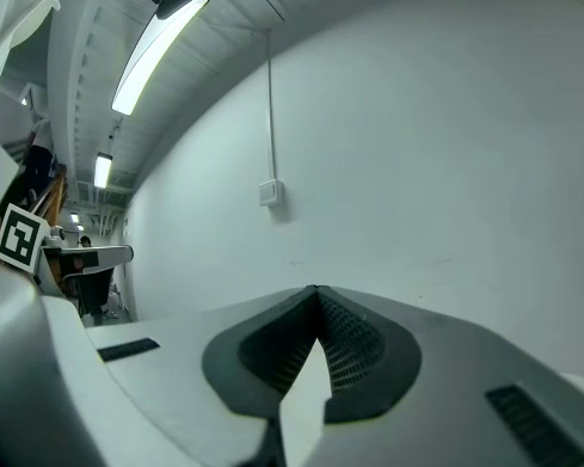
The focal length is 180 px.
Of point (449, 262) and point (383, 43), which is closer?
point (449, 262)

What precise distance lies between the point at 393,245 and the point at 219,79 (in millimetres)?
1731

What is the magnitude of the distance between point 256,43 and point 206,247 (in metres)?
1.486

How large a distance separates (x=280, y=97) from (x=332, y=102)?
1.021 feet

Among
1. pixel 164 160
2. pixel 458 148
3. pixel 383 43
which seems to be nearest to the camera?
pixel 458 148

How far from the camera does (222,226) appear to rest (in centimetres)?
92.7

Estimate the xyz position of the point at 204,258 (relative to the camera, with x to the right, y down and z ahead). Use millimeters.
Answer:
(-505, 154, 1033)

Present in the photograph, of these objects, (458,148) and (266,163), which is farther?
(266,163)

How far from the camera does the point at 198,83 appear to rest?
1.265 metres

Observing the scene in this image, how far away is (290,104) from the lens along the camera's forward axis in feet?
2.250

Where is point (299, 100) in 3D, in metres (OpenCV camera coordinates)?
(0.016, -0.575, 0.660)

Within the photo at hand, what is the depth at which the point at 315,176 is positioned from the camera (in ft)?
2.001

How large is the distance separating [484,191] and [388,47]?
0.663m

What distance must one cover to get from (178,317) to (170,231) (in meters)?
0.664

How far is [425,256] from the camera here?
0.414 m

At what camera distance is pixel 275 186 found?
660 mm

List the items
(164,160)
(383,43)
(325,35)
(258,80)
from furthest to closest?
(164,160)
(258,80)
(325,35)
(383,43)

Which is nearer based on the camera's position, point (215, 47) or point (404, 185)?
point (404, 185)

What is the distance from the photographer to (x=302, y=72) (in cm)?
65.4

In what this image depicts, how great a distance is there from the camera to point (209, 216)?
1.009 metres

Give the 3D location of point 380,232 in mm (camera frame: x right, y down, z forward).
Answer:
(254, 2, 486)

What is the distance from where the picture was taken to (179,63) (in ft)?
3.340

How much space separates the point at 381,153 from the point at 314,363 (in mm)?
696
